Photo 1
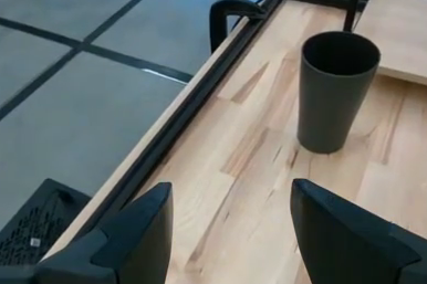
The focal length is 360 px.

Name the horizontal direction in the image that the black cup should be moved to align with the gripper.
Left.

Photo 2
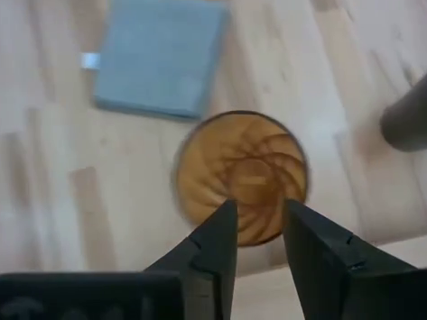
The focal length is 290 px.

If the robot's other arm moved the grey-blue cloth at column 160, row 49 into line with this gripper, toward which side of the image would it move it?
Right.

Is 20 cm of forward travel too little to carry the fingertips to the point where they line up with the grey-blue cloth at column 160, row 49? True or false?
True.

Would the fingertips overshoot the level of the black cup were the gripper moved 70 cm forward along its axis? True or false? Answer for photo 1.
True.

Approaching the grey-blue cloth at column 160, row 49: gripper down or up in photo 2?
Up.

